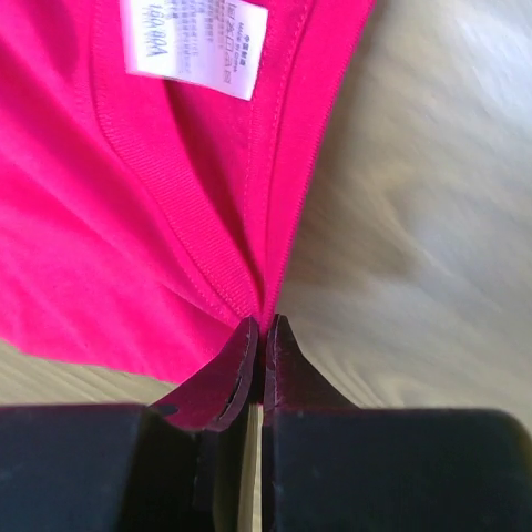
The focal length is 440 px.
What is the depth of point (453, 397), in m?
0.175
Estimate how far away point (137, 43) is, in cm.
13.3
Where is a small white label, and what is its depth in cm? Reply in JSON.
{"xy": [194, 33], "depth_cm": 12.8}
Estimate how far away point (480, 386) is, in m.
0.170
